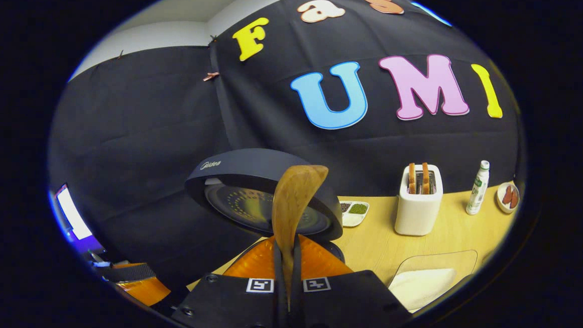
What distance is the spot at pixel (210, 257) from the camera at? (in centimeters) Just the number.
89.9
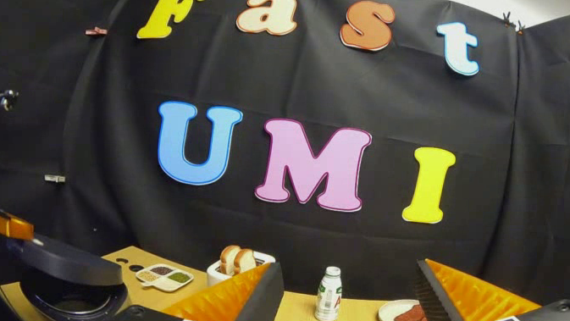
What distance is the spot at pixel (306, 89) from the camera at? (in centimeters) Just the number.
91.9
